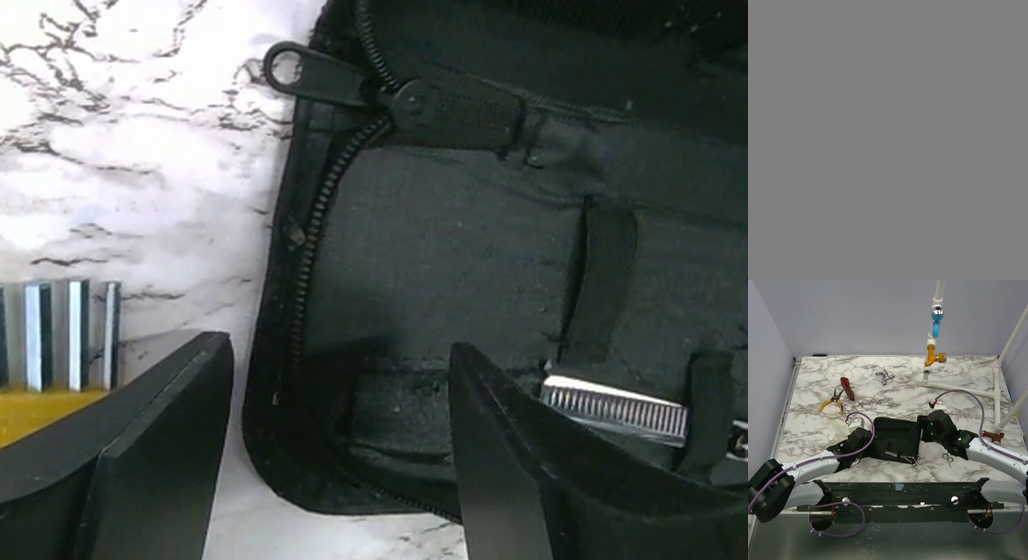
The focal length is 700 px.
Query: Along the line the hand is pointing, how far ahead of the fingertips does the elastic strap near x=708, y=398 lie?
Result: 2 centimetres
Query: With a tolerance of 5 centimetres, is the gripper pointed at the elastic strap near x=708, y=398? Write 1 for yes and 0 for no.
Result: 0
